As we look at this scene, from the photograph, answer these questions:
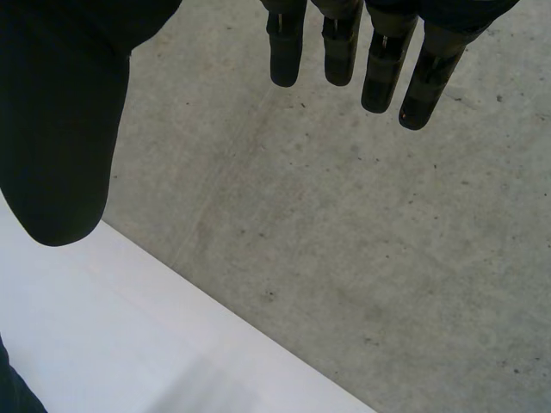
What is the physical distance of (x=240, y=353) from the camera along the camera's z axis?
1.883 ft

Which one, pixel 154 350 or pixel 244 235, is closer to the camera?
pixel 154 350

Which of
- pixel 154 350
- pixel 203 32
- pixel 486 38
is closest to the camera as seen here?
pixel 154 350

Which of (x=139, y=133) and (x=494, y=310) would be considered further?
(x=139, y=133)

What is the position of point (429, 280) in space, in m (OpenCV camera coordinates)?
(0.280, 0.137, 0.604)

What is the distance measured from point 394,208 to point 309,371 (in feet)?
1.133

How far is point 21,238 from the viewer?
54.1cm

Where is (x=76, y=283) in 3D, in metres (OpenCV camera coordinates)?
(-0.297, 0.121, 0.510)

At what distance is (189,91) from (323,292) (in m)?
0.482

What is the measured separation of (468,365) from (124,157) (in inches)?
30.90

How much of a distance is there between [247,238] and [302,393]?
0.291 meters

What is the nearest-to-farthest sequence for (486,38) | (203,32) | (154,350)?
1. (154,350)
2. (486,38)
3. (203,32)

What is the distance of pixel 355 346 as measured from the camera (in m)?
0.640

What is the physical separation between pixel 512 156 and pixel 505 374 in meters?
0.377

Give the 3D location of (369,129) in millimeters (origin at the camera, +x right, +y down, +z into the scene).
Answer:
(177, -135, 617)

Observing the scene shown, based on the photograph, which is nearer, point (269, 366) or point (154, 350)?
point (154, 350)

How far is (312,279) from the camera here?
65.3 centimetres

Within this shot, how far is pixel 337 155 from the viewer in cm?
63.2

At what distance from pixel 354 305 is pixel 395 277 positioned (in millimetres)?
92

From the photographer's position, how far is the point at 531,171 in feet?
1.828

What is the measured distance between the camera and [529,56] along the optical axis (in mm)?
550

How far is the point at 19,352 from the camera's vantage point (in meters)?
0.361

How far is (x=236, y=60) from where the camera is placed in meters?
0.669
